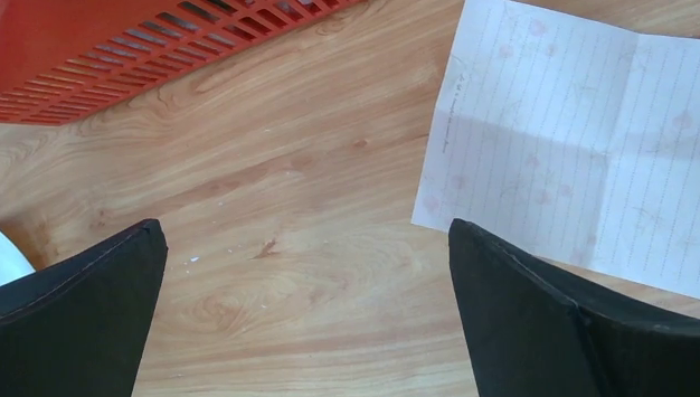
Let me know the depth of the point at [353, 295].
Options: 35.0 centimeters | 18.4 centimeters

35.0 centimeters

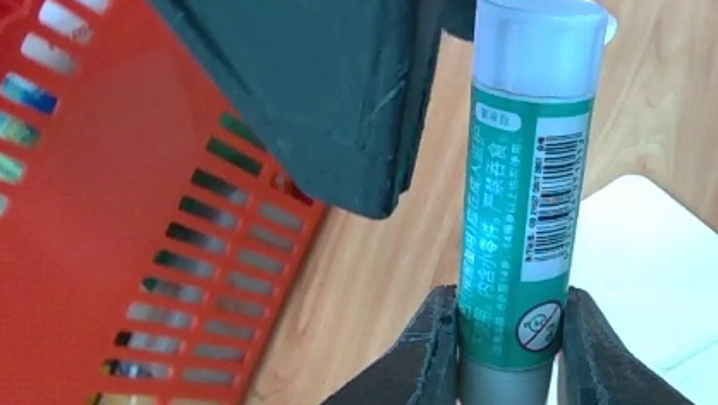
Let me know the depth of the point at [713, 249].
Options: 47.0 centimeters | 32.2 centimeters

32.2 centimeters

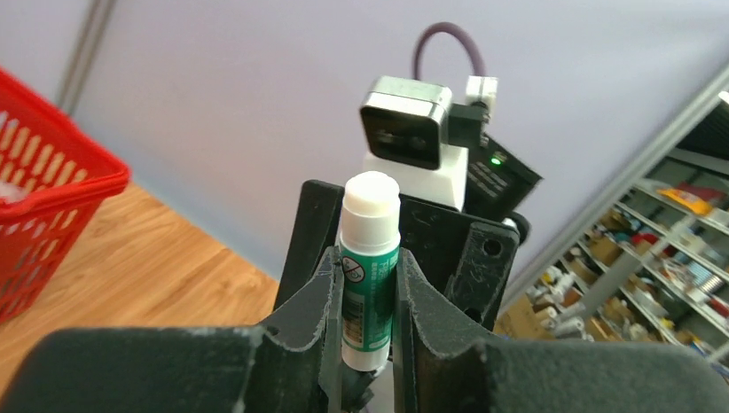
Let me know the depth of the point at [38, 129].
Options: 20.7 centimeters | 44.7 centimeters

44.7 centimeters

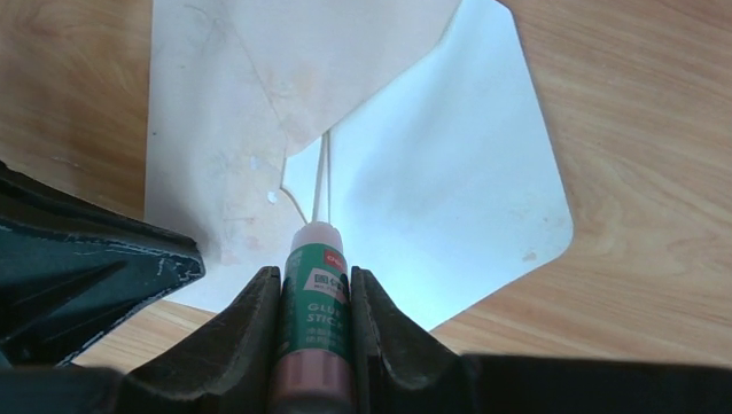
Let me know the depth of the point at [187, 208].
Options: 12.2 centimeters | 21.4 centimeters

21.4 centimeters

